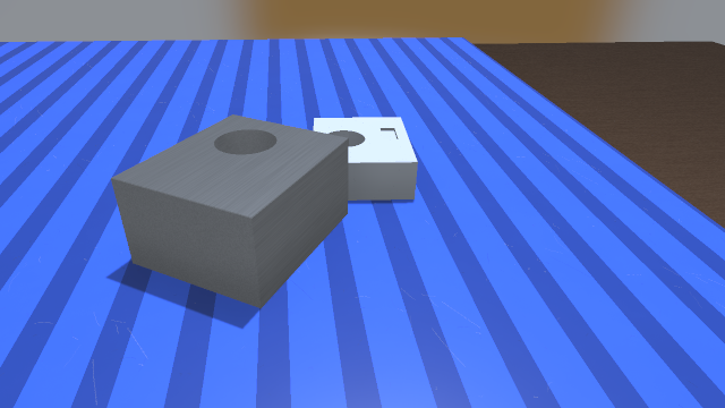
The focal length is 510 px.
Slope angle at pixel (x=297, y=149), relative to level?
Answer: Roughly 0 deg
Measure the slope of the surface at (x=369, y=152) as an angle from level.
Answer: Roughly 0 deg
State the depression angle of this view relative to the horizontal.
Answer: Roughly 31 deg
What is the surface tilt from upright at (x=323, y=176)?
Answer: Roughly 0 deg
